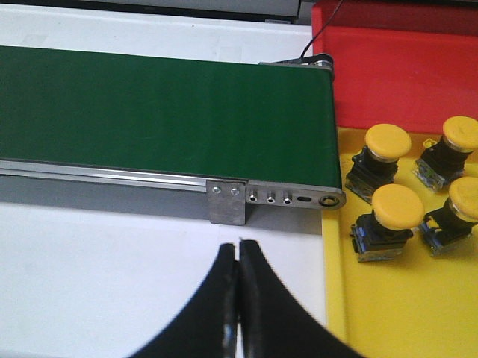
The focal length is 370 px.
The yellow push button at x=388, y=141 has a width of 0.037 m.
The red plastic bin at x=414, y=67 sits 0.495 m from the camera.
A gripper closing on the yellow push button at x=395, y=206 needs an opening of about 0.036 m.
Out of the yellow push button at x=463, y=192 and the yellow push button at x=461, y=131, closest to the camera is the yellow push button at x=463, y=192.
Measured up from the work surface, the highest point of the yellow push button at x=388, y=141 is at 0.080 m.
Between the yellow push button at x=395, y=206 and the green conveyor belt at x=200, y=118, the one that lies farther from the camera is the green conveyor belt.
